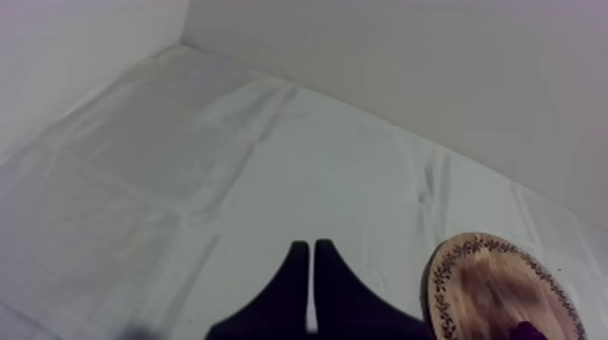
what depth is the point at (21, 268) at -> 24.0 centimeters
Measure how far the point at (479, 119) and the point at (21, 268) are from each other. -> 69.7 centimeters
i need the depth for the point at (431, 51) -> 53.5 centimeters
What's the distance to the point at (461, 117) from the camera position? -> 57.9 centimeters
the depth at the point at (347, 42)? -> 56.8 centimeters
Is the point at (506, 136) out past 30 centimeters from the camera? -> yes
